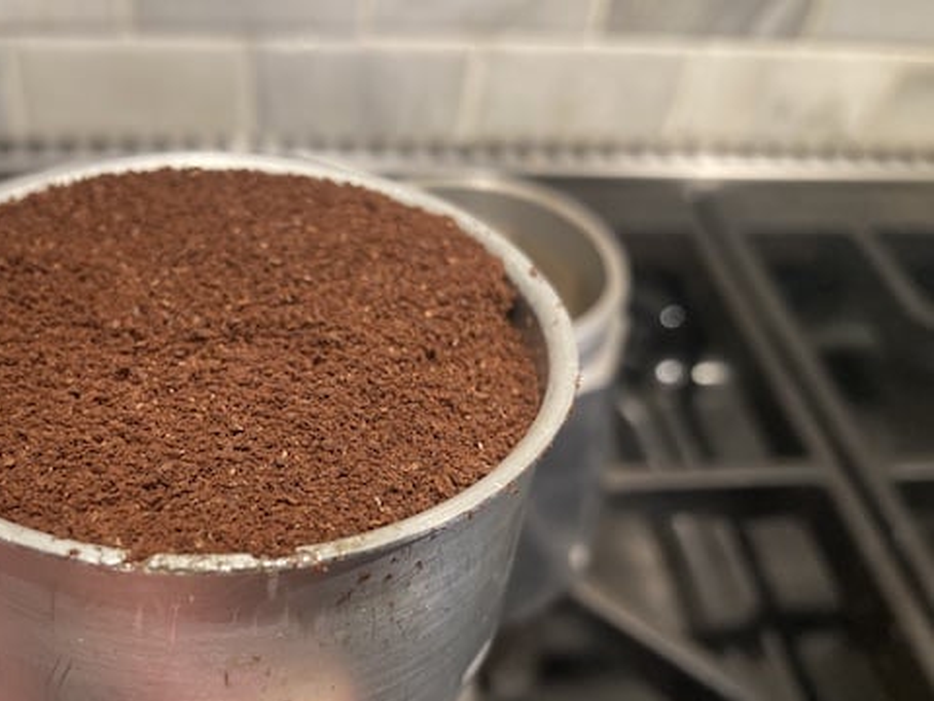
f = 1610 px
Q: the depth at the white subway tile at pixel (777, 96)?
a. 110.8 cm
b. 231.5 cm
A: a. 110.8 cm
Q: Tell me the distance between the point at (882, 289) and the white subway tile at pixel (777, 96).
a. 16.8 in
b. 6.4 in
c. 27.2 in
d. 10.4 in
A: b. 6.4 in
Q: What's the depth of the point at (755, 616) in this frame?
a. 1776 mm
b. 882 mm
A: b. 882 mm
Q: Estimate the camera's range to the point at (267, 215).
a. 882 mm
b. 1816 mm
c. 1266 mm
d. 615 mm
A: d. 615 mm
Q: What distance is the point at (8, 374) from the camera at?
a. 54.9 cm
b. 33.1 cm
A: a. 54.9 cm
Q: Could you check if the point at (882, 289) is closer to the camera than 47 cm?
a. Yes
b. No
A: b. No
